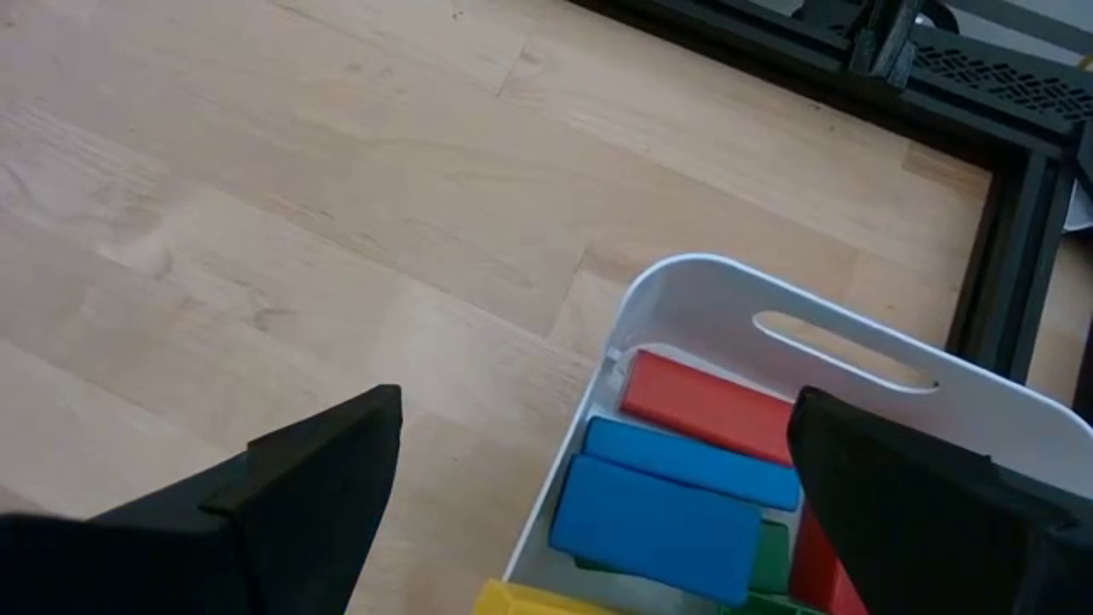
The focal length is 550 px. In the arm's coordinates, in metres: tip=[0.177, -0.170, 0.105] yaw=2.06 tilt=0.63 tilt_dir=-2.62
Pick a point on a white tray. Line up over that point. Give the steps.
White tray: pixel (695, 299)
Spot straight below the gripper: (586, 428)
Error right in the image ≈ 0.034 m
Error up in the image ≈ 0.038 m
Image right, in the arm's axes = (cos(yaw), sin(yaw)) = (cos(2.06), sin(2.06)) = (-0.470, 0.883)
Image up, in the arm's axes = (-sin(yaw), cos(yaw)) = (-0.883, -0.470)
Move = error right · image right + error up · image up = 0.034 · (-0.470, 0.883) + 0.038 · (-0.883, -0.470) = (-0.050, 0.012) m
Target = tip + move = (0.177, -0.170) + (-0.050, 0.012) = (0.127, -0.158) m
Distance to move = √((-0.050)² + 0.012²) = 0.051 m
Lined up already (within 0.02 m)? 0.051 ≥ 0.02, so no
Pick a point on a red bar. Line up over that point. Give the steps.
Red bar: pixel (680, 398)
Spot straight below the gripper: (586, 428)
Error right in the image ≈ 0.036 m
Error up in the image ≈ 0.012 m
Image right, in the arm's axes = (cos(yaw), sin(yaw)) = (cos(2.06), sin(2.06)) = (-0.470, 0.883)
Image up, in the arm's axes = (-sin(yaw), cos(yaw)) = (-0.883, -0.470)
Move = error right · image right + error up · image up = 0.036 · (-0.470, 0.883) + 0.012 · (-0.883, -0.470) = (-0.028, 0.026) m
Target = tip + move = (0.177, -0.170) + (-0.028, 0.026) = (0.149, -0.144) m
Distance to move = √((-0.028)² + 0.026²) = 0.038 m
Lined up already (within 0.02 m)? 0.038 ≥ 0.02, so no
